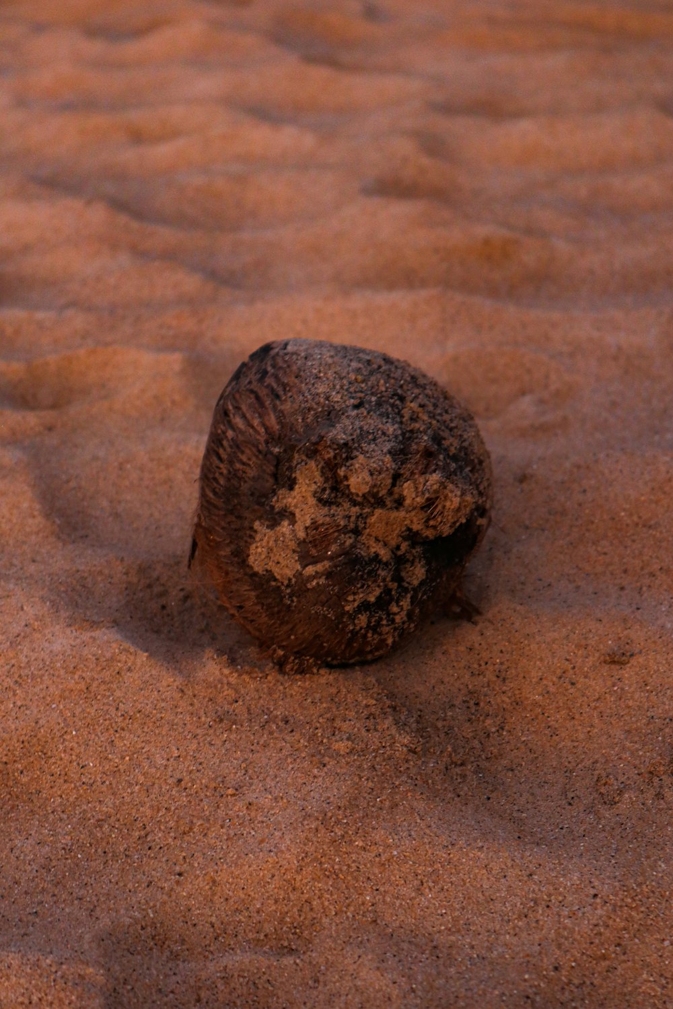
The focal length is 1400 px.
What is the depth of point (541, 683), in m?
0.67
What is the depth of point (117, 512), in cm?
78.9
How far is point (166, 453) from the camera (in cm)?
82.3
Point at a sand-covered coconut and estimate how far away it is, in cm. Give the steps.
Location: (337, 500)
Endpoints: (328, 663), (346, 348)
Size in the image = sqrt((346 - 328)^2 + (663 - 348)^2) = 316 px
Real size: about 15.0 cm
Distance = focal length * real size / size in the image = 1400 * 15.0 / 316 = 66.5 cm
